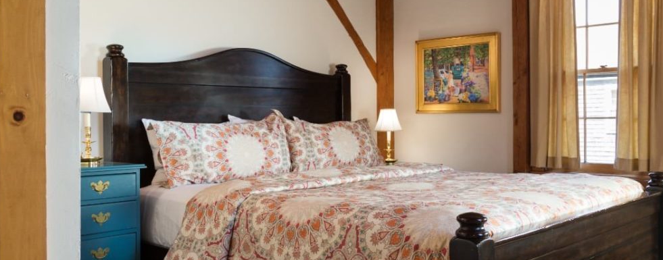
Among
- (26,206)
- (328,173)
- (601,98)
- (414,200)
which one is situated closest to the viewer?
(26,206)

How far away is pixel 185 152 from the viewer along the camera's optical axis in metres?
3.70

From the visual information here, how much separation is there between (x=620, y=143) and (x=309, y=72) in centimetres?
222

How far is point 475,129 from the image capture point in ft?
17.2

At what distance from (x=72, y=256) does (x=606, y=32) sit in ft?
13.6

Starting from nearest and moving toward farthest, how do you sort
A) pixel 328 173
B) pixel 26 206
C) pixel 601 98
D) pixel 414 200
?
pixel 26 206, pixel 414 200, pixel 328 173, pixel 601 98

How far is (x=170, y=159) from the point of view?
3.66 metres

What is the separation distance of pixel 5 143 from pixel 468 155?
4.51 m

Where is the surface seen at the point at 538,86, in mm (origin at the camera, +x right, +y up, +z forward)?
(1467, 311, 4759)

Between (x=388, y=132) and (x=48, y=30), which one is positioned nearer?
(x=48, y=30)

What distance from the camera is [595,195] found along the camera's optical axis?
304cm

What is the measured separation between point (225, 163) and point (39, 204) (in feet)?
8.79

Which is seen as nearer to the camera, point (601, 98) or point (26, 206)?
point (26, 206)

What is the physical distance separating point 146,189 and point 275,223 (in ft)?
3.85

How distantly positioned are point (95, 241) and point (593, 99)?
3.29 meters

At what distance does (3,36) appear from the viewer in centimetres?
108

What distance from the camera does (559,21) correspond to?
463cm

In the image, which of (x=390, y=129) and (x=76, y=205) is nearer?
(x=76, y=205)

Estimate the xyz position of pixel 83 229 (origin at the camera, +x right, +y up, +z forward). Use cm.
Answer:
(-119, -48, 325)

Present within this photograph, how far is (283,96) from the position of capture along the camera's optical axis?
4.85 metres

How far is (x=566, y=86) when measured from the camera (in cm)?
461

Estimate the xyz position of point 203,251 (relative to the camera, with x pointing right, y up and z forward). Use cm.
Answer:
(-58, -55, 305)

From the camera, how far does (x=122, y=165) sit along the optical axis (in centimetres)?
347
